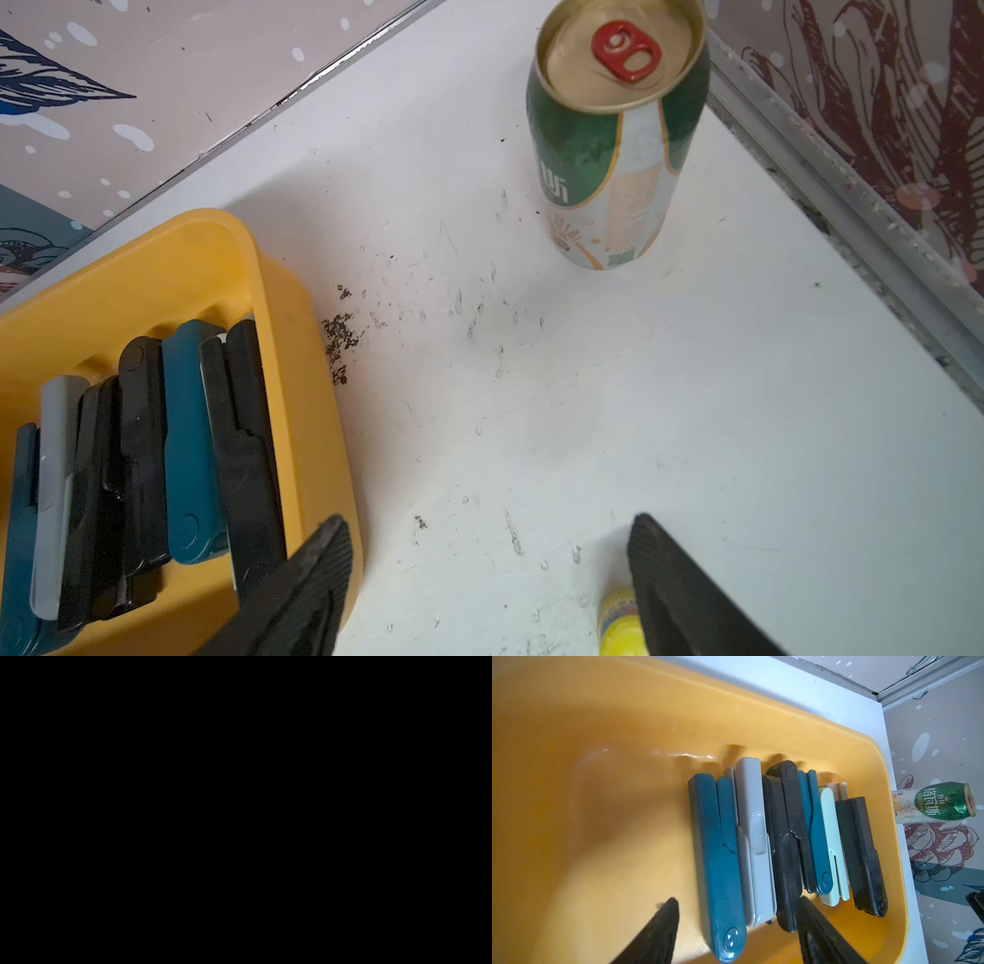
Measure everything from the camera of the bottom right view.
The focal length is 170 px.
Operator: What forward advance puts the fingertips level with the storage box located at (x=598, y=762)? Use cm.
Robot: ~6.6 cm
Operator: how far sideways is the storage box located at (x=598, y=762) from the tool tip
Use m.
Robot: left 0.103 m
